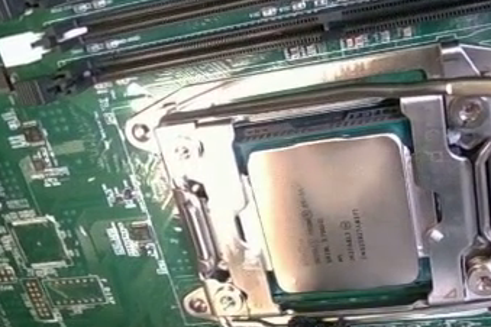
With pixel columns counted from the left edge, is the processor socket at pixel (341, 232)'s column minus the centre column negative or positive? positive
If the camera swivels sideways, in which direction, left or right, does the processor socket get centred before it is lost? right
